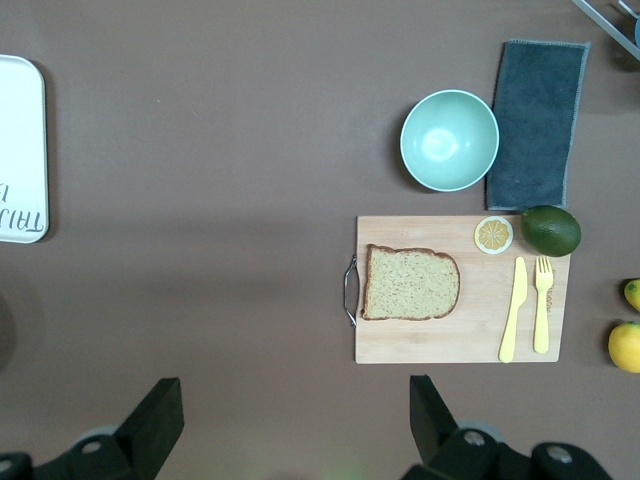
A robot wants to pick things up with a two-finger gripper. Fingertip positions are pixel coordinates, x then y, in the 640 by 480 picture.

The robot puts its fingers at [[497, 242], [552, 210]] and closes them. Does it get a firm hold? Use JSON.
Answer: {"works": false, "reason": "finger_hits_object"}

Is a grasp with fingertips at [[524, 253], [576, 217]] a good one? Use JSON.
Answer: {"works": true}

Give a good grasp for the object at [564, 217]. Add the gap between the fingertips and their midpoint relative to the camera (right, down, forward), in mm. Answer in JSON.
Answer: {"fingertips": [[535, 259], [555, 199]], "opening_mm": 90, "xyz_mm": [321, -16, 553]}

